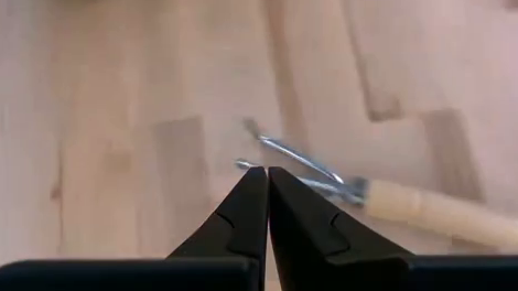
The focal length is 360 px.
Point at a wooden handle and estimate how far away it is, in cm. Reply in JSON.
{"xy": [442, 214], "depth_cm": 15.6}
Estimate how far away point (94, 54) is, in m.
0.219
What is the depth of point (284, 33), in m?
0.199
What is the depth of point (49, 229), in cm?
20.3
